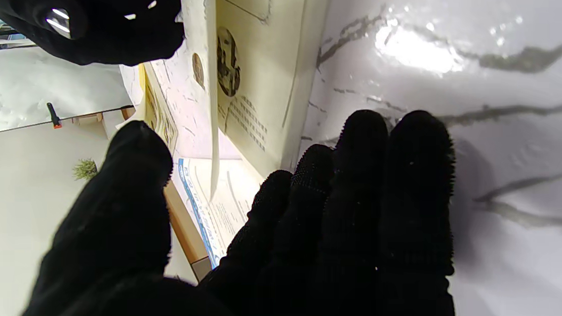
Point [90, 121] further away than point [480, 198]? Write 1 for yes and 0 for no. 1
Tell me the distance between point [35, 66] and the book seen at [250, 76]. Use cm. about 279.5cm
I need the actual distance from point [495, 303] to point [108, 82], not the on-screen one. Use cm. about 238.5cm
